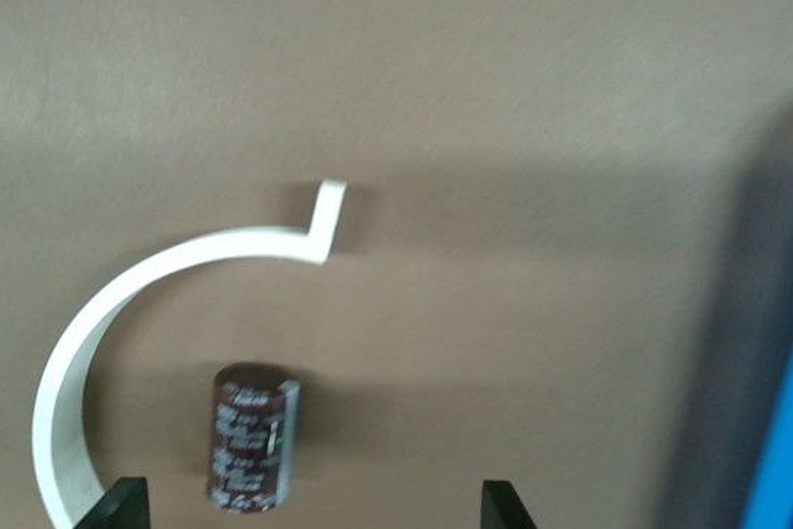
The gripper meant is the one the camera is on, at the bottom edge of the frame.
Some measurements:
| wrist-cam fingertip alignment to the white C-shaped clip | Left: 8.4 centimeters; up: 3.6 centimeters |
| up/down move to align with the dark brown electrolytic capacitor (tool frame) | Up: 1.2 centimeters |
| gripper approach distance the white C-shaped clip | 3.2 centimeters |
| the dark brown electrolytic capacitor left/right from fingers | Left: 2.3 centimeters |
